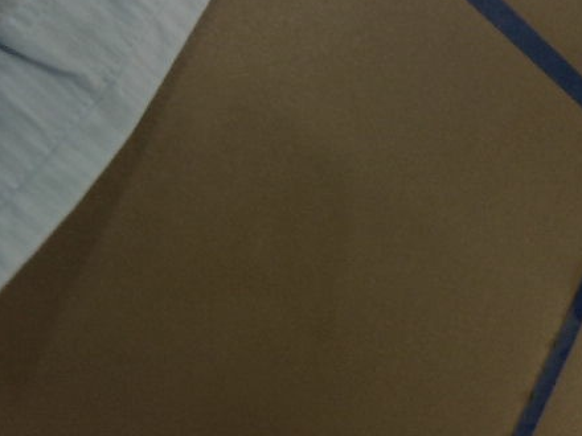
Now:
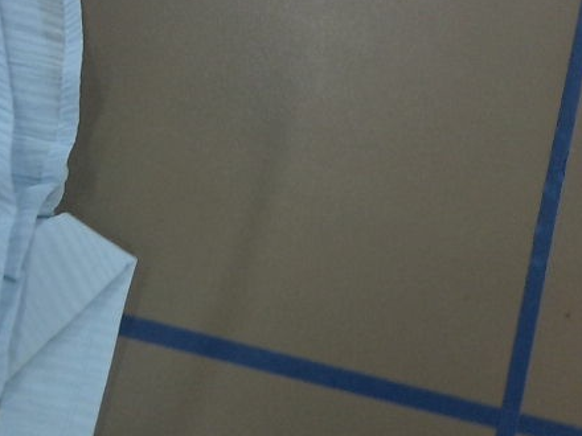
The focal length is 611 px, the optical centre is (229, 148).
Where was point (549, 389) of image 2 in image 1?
out of view
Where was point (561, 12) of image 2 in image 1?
out of view
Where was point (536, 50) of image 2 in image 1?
out of view
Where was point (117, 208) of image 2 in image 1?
out of view
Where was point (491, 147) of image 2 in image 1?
out of view
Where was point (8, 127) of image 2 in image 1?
out of view
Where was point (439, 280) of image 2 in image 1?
out of view
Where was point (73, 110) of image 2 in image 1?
out of view
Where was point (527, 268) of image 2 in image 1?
out of view
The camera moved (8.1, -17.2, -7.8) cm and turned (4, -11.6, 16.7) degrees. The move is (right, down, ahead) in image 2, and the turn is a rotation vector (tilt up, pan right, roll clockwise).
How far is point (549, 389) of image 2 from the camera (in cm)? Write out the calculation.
Same point in image 1: out of view, so can't triangulate
Estimated depth ≈ 29.8 cm
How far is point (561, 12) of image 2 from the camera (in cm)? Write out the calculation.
Same point in image 1: out of view, so can't triangulate
Estimated depth ≈ 32.6 cm
